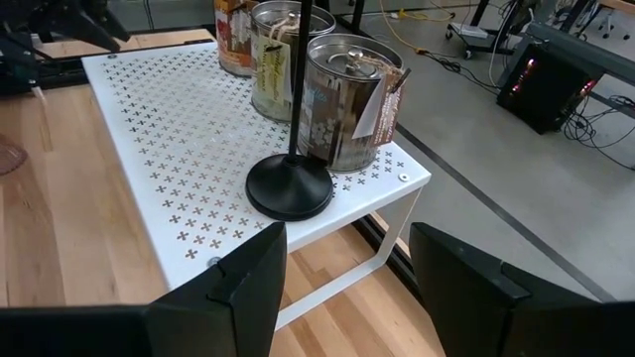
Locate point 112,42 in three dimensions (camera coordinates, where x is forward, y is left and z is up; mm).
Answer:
(427, 284, 184)

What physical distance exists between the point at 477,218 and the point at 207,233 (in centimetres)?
174.5

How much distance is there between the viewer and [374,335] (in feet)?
1.108

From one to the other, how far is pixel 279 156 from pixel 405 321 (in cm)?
23.6

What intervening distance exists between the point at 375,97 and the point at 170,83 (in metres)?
0.238

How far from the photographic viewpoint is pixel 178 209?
0.228 metres

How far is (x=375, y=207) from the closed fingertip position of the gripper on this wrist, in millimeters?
163

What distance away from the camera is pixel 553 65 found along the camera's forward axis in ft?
7.304

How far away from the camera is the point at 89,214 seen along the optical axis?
39.2 cm

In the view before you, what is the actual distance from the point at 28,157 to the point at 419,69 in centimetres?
299.0

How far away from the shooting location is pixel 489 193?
6.090ft

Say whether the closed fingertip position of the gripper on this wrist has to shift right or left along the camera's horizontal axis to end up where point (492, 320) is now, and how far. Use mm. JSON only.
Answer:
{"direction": "right", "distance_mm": 23}

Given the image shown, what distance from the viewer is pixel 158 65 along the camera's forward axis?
36.2 cm

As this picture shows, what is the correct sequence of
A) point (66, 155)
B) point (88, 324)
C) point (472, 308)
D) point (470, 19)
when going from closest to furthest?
point (88, 324) → point (472, 308) → point (66, 155) → point (470, 19)

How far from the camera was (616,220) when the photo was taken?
184.9 centimetres

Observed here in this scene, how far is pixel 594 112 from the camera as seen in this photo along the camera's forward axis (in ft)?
7.917

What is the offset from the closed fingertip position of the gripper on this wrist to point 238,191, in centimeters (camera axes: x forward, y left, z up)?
(13.9, 7.6, 0.9)

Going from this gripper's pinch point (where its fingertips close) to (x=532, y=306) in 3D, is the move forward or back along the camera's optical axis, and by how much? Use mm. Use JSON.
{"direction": "back", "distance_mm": 54}

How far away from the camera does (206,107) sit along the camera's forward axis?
0.319 metres

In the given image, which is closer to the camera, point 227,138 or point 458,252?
point 458,252

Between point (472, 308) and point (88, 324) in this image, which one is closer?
point (88, 324)

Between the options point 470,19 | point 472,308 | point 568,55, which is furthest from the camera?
point 470,19

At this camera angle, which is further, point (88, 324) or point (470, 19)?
point (470, 19)

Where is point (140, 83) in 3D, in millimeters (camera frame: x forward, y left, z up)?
(333, 192, 100)

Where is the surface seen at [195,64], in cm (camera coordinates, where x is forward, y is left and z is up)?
(37.6, 15.1, 13.4)

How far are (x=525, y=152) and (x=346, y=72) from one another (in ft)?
7.972

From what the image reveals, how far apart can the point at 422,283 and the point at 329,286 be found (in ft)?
0.957
